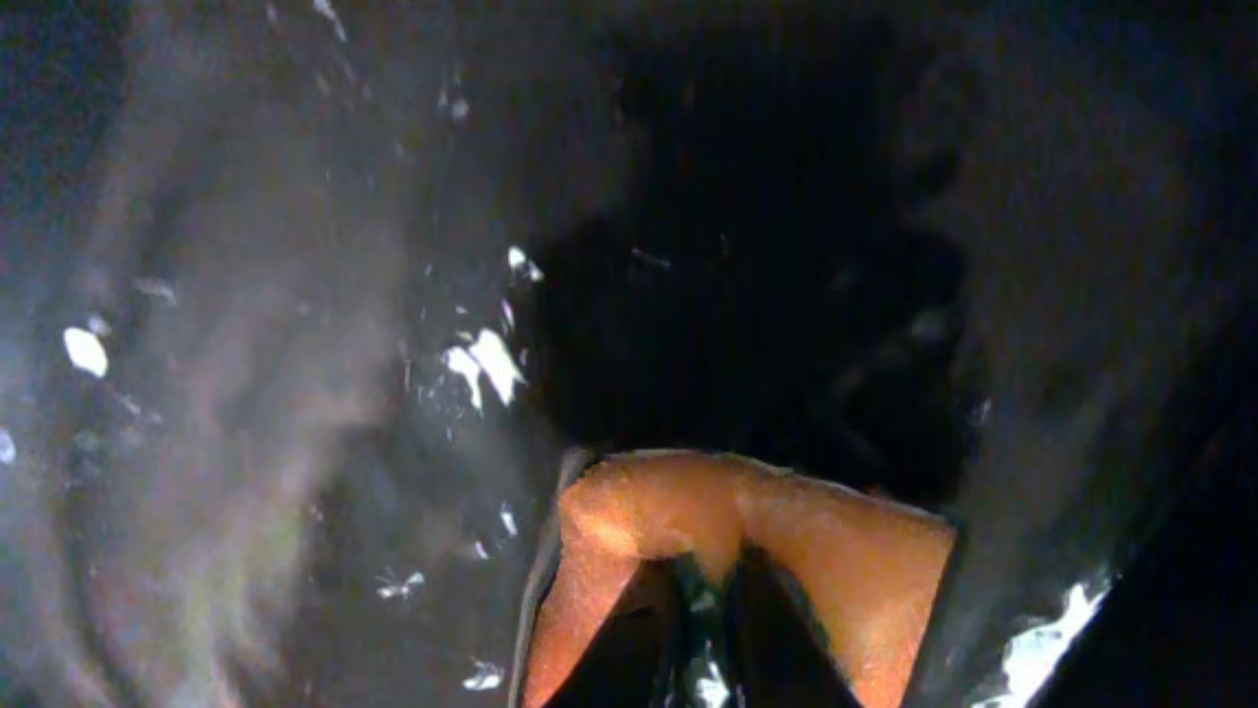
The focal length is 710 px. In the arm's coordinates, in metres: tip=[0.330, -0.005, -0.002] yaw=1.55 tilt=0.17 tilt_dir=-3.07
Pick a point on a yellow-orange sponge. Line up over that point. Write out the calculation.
Yellow-orange sponge: pixel (844, 564)
Going straight down, the gripper lands at: (700, 586)
Error right in the image ≈ 0.018 m
Error up in the image ≈ 0.007 m
Image right, in the arm's axes = (cos(yaw), sin(yaw)) = (cos(1.55), sin(1.55)) = (0.021, 1.000)
Image up, in the arm's axes = (-sin(yaw), cos(yaw)) = (-1.000, 0.021)
Move = error right * image right + error up * image up = 0.018 * (0.021, 1.000) + 0.007 * (-1.000, 0.021) = (-0.007, 0.018) m
Goal = tip + move = (0.330, -0.005) + (-0.007, 0.018) = (0.323, 0.013) m
Distance to move = sqrt((-0.007)^2 + 0.018^2) = 0.019 m
Lined up already (within 0.02 m)? 0.019 < 0.02, so yes
